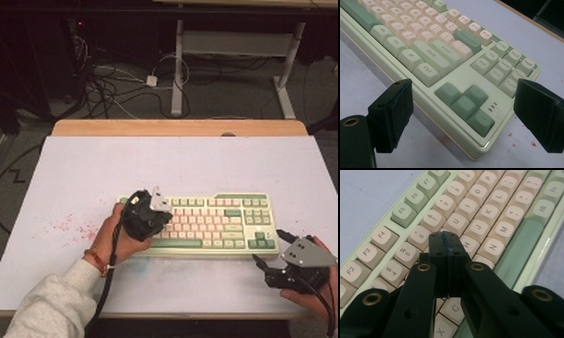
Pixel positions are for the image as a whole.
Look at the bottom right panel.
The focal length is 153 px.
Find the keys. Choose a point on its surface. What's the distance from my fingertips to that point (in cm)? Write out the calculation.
Where the fingertips would meet: at (440, 247), depth ~ 10.8 cm
Keys: at (476, 229), depth ~ 12.9 cm
Ahead = object depth - fingertip depth = 12.9 - 10.8 = 2.1 cm
Right of the fingertips ~ 3.1 cm
Down from the fingertips ~ -1.6 cm
Straight-line distance = sqrt(ahead**2 + right**2 + down**2) = sqrt(2.1**2 + 3.1**2 + (-1.6)**2) = 4.1 cm
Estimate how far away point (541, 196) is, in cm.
13.6
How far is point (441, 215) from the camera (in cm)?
13.4
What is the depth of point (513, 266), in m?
0.116
